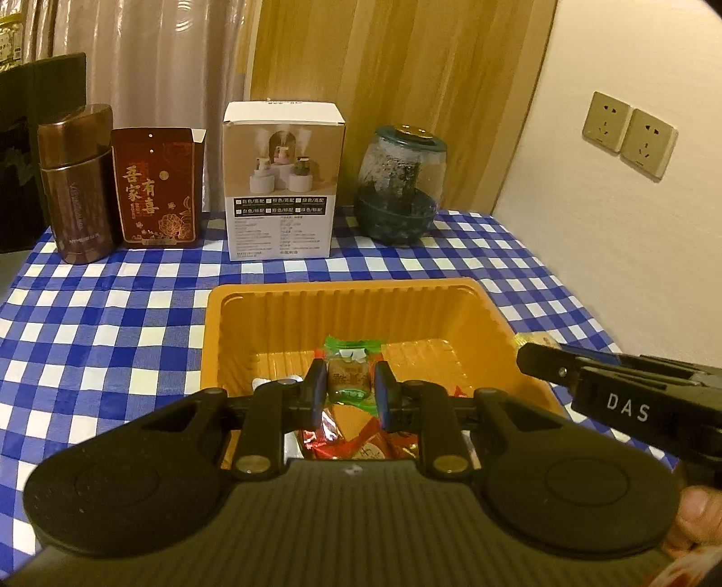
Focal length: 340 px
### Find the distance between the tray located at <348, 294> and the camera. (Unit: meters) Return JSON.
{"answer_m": 0.310}

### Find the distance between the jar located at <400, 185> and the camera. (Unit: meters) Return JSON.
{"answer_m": 0.430}

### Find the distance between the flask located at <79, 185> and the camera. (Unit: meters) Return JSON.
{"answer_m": 0.291}

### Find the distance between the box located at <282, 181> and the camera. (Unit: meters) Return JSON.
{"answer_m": 0.363}

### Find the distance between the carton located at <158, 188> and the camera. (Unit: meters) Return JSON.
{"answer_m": 0.348}

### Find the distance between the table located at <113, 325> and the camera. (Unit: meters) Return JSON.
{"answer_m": 0.290}

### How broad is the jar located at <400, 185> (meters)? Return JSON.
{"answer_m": 0.121}

